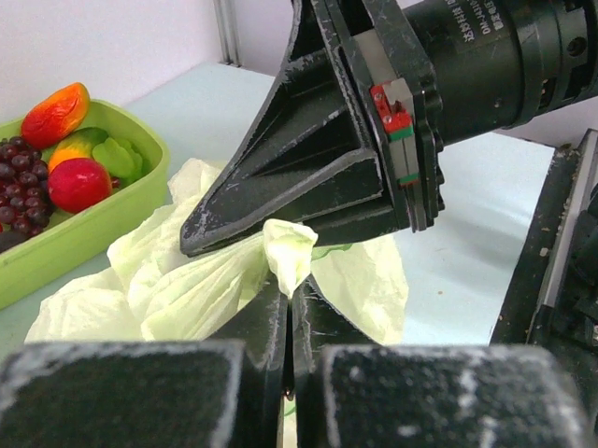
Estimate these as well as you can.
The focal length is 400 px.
### farther from camera: point 401,23 than point 216,338?
yes

### farther from camera: point 405,135 than point 592,224?
no

### farther from camera: point 17,281 than point 179,72?
no

### Say the depth of point 514,225. Roughly is fine. Tell me briefly.
It's 50 cm away.

### I want to know how far point 179,72 is from point 405,135. Roughly is fine. Tell me briefly.
They're about 83 cm apart.

### distance point 17,281 and point 216,338
Roughly is fine. Tell me briefly.
Best guess: 44 cm.

### what's the real distance point 592,224 to point 514,225
Roughly is fine. Tell me briefly.
Around 8 cm.

